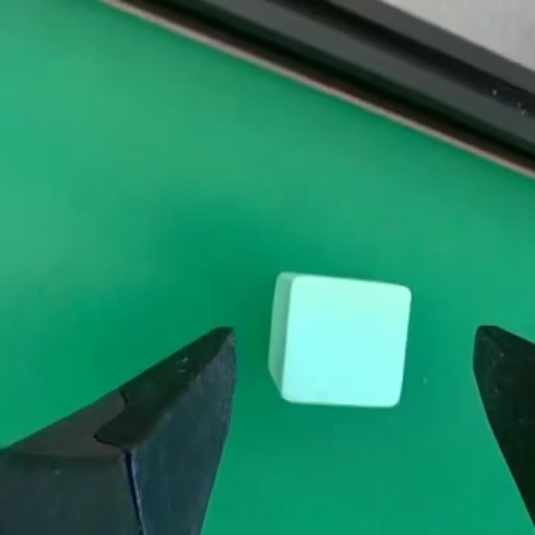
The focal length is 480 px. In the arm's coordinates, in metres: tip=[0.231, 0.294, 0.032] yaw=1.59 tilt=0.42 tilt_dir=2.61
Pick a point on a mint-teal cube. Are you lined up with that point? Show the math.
Mint-teal cube: pixel (341, 341)
Spot straight below the gripper: (349, 353)
Error right in the picture ≈ -0.002 m
Error up in the picture ≈ 0.003 m
Picture right, in the arm's axes = (cos(yaw), sin(yaw)) = (cos(1.59), sin(1.59)) = (-0.019, 1.000)
Picture up, in the arm's axes = (-sin(yaw), cos(yaw)) = (-1.000, -0.019)
Move = error right × picture right + error up × picture up = -0.002 × (-0.019, 1.000) + 0.003 × (-1.000, -0.019) = (-0.003, -0.002) m
New position = tip + move = (0.231, 0.294) + (-0.003, -0.002) = (0.228, 0.292) m
Distance to move = √((-0.003)² + (-0.002)²) = 0.004 m
Lined up (within 0.02 m)? 0.004 < 0.02, so yes
